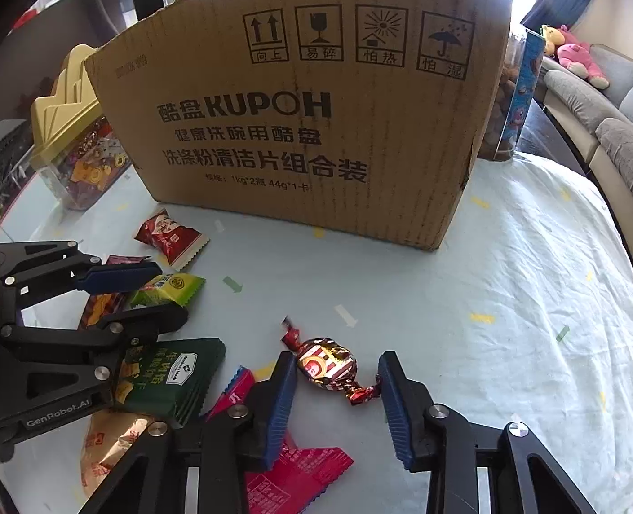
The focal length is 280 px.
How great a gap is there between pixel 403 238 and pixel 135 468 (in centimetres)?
16.2

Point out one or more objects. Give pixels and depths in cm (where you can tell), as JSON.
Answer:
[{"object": "cream lid", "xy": [65, 95]}, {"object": "tall snack jar", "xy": [508, 106], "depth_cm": 16.8}, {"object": "red-striped twist-wrapped candy", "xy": [329, 363], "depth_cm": 11.1}, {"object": "light printed cloth", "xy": [512, 312], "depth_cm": 12.8}]

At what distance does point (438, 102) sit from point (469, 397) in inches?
5.12

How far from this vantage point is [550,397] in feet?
0.31

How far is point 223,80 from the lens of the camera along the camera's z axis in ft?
0.33

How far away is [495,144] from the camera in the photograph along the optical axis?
0.657ft

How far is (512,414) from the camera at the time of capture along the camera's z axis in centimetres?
9.5

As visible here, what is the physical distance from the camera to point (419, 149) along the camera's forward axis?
103 millimetres

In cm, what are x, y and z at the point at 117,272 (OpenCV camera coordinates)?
(-11.8, 0.6, 13.3)

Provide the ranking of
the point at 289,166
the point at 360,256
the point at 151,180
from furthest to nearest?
the point at 151,180 > the point at 360,256 > the point at 289,166

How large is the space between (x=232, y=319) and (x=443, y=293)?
0.12 m

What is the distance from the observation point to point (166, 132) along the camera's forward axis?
13.8 cm

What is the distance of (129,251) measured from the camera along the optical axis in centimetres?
18.6

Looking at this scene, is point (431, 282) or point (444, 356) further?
point (431, 282)

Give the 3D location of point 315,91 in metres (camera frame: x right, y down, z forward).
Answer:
(-0.002, -0.066, 0.097)

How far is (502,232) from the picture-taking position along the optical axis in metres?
0.16

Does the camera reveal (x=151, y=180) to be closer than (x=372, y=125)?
No

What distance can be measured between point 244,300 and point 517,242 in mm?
183
